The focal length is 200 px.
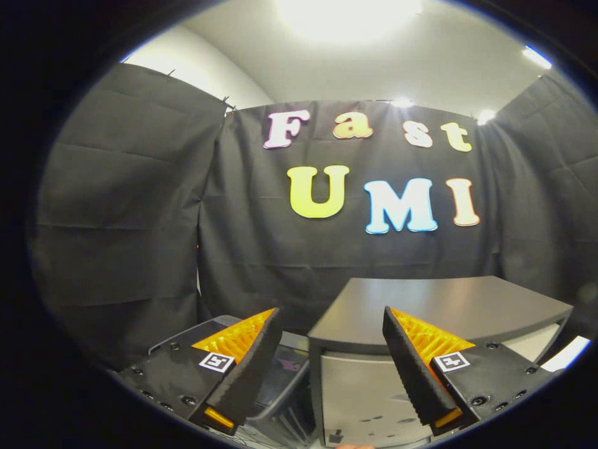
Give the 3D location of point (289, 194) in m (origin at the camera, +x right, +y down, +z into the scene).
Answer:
(-0.049, -0.172, 1.015)

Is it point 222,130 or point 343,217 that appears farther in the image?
point 222,130

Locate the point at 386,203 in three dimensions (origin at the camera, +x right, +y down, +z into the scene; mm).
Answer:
(416, -118, 895)

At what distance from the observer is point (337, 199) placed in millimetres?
968

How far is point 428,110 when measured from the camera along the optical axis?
0.90m

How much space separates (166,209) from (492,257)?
5.438 ft

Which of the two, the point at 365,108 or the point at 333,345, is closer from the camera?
the point at 333,345

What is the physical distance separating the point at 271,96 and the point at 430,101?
6.654ft

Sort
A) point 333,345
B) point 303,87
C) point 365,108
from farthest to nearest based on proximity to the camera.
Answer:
point 303,87
point 365,108
point 333,345

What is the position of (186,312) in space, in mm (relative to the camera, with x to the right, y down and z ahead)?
(-601, 494, 800)

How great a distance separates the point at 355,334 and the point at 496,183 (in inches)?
45.96

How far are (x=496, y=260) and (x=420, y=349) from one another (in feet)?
3.55

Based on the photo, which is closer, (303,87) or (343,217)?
(343,217)

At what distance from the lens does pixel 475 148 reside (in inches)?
29.50

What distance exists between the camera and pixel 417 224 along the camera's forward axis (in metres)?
0.82

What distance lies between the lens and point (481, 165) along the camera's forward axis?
725 millimetres

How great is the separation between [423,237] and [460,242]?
0.20 metres

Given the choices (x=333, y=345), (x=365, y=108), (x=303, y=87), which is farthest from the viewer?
(x=303, y=87)

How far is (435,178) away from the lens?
82.0 cm

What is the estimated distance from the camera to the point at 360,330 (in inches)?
7.93

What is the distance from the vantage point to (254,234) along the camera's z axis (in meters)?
0.97

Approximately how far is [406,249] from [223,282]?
0.90 m

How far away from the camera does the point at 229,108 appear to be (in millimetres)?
1201
